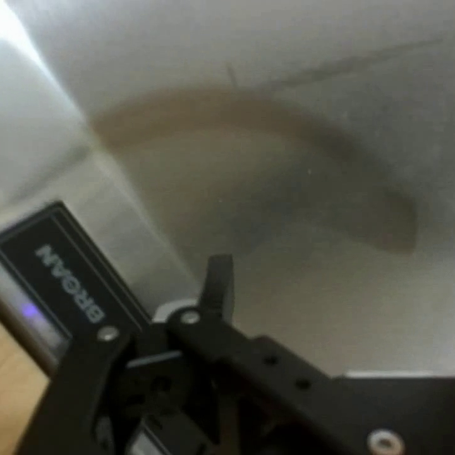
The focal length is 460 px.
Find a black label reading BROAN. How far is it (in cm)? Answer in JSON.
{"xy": [69, 268], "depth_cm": 15.0}
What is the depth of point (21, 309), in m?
0.13
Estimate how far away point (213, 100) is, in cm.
16.9
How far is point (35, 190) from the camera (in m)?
0.15
